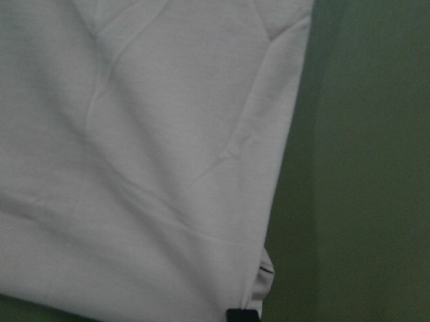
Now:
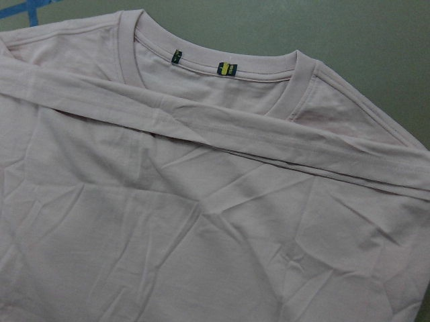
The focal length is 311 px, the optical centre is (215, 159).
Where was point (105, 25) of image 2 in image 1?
out of view
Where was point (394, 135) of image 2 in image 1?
out of view
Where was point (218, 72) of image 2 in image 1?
out of view
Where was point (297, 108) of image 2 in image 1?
out of view
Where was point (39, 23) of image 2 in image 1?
out of view
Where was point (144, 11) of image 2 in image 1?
out of view
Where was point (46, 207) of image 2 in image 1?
out of view
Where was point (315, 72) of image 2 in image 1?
out of view
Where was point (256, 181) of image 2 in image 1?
out of view
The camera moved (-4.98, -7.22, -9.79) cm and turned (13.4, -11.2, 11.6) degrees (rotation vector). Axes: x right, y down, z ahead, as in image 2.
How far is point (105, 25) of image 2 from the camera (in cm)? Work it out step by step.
Same point in image 1: out of view, so can't triangulate
Depth by eye ~ 30.4 cm
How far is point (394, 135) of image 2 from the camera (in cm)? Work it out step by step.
Same point in image 1: out of view, so can't triangulate
Depth by eye ~ 26.3 cm
